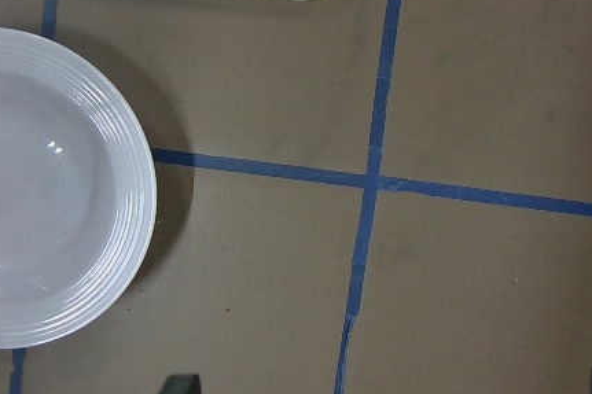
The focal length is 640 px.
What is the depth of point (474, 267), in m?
0.477
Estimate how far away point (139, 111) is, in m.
0.465
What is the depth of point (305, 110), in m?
0.465
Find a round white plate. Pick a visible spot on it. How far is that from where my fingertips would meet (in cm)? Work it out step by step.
Where the fingertips would meet: pixel (391, 385), depth ≈ 16.0 cm
Round white plate: pixel (29, 175), depth ≈ 46.3 cm
Forward = object depth - fingertip depth = 46.3 - 16.0 = 30.3 cm
Right of the fingertips ≈ -24.0 cm
Down from the fingertips ≈ -4.3 cm
Total distance = √(forward² + right² + down²) = √(30.3² + (-24.0)² + (-4.3)²) = 38.9 cm
